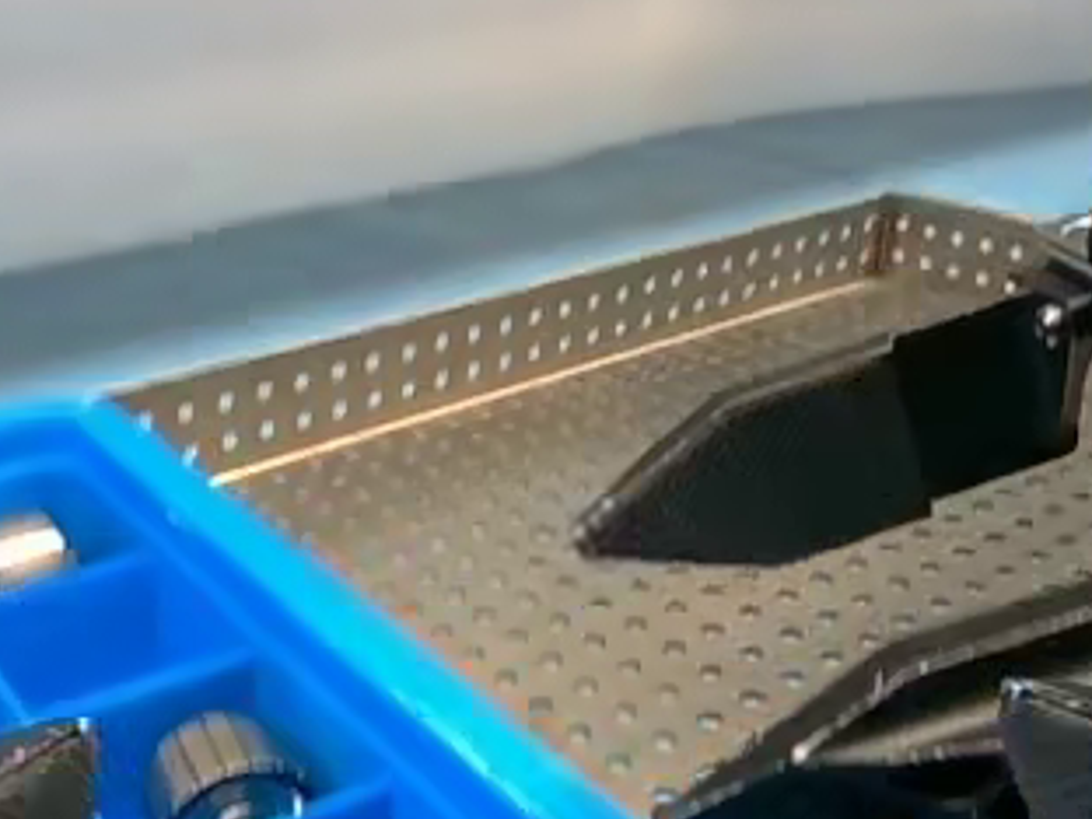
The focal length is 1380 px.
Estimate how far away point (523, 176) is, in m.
0.768
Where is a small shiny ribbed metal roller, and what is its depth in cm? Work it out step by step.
Pixel: (218, 785)
Endpoints: (147, 801), (286, 754)
Size in pixels = √((286 − 147)² + (801 − 754)²) = 147 px
True size ≈ 2.8 cm
Depth = focal length × true size / size in pixels = 1380 × 2.8 / 147 = 26.3 cm
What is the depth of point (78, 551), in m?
0.365
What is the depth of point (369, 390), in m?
0.502
